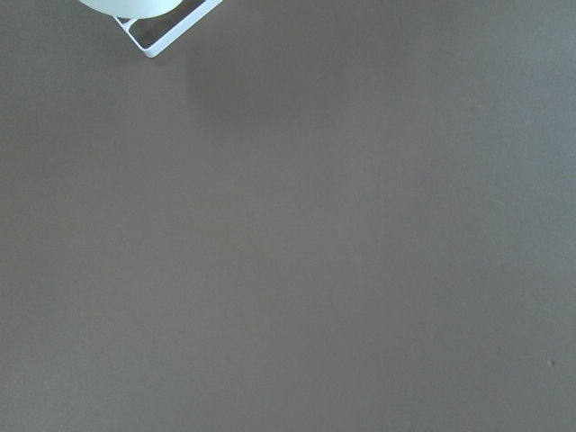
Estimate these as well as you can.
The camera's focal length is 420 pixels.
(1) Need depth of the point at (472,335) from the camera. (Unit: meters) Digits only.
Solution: 0.330
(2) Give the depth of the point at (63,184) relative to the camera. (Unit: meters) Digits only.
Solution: 0.321
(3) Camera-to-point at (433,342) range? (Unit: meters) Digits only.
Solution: 0.330
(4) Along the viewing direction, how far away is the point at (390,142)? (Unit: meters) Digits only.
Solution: 0.326
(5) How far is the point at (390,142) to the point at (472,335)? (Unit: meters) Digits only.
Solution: 0.165
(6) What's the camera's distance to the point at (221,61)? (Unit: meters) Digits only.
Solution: 0.322
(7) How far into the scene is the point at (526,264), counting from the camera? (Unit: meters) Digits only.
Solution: 0.330
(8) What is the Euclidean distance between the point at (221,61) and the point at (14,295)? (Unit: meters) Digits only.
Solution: 0.241
